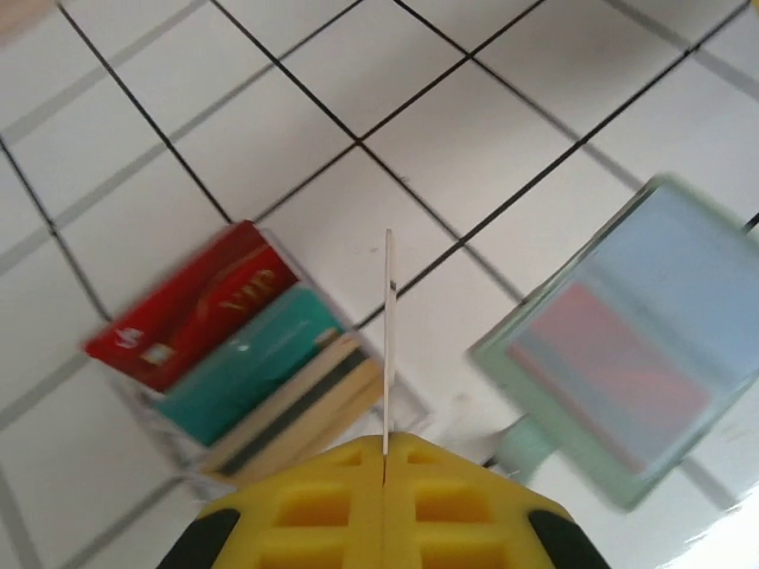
So that the arms' paths don't cross, which object should the right-hand arm in the image handle, the pinkish card near x=606, y=368 or the teal card near x=243, y=368?
[A] the teal card [B] the pinkish card
B
To bring the pinkish card near x=606, y=368 horizontally closer to the teal card near x=243, y=368, is moving it rightward in the image the wrong way?
[A] yes [B] no
A
